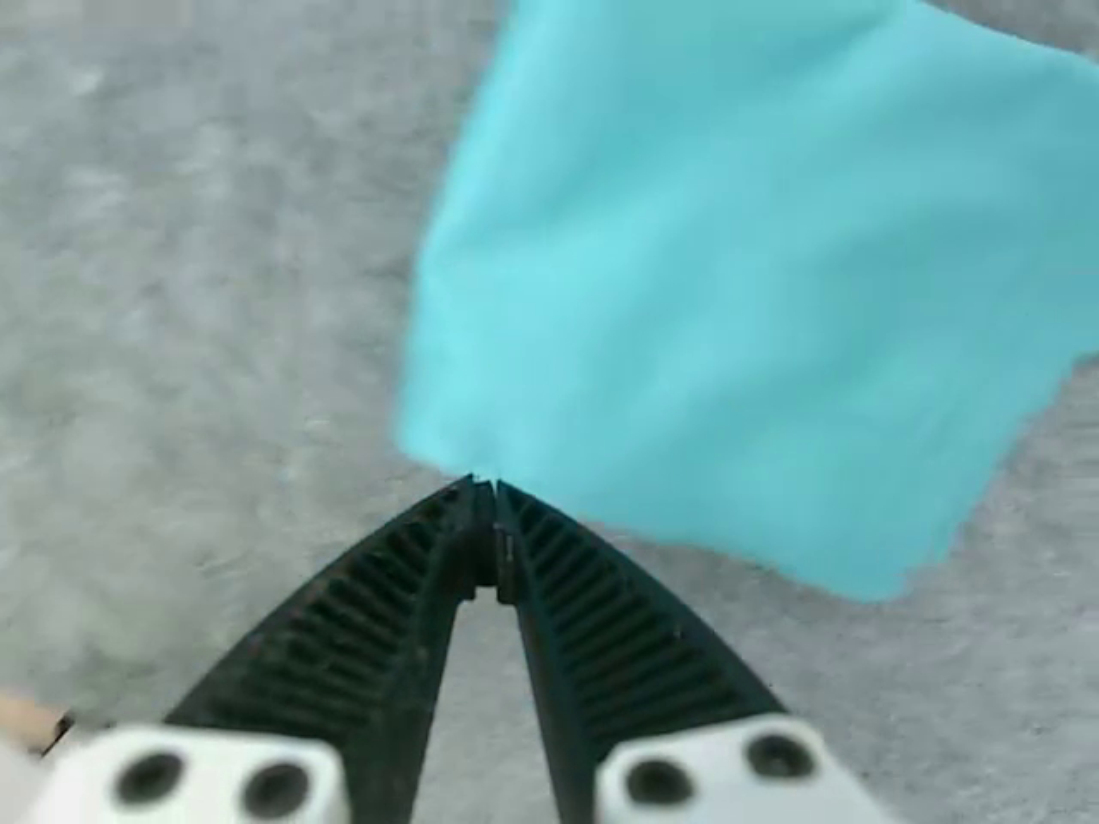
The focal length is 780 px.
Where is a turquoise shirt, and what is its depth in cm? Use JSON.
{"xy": [739, 292], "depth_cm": 20.3}
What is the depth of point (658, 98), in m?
0.184
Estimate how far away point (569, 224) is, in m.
0.196
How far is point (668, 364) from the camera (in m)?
0.209
